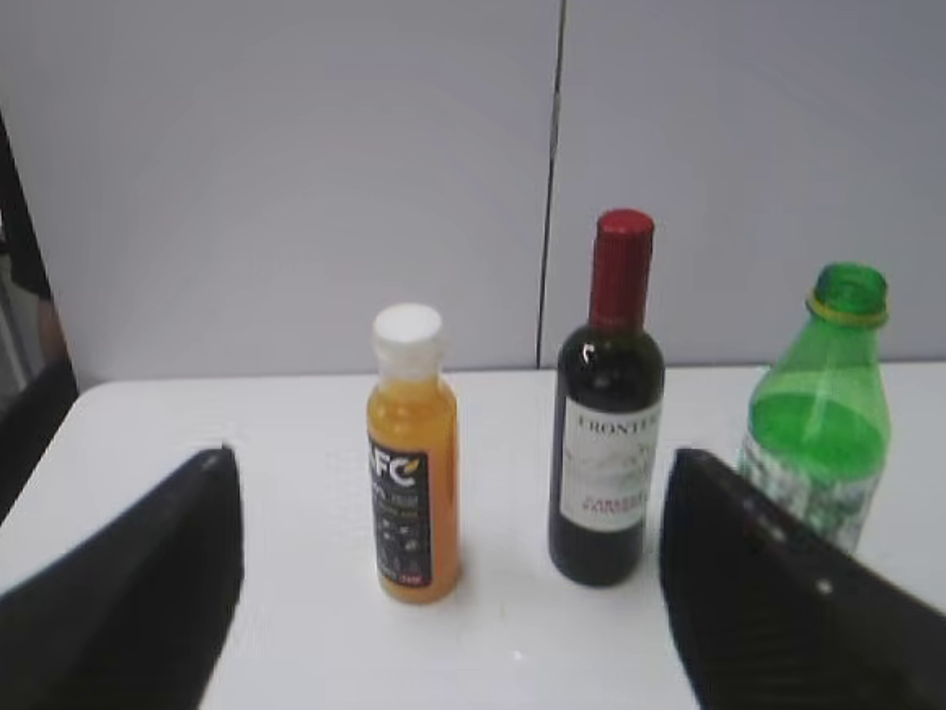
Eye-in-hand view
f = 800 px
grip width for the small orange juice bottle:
1.8 inches
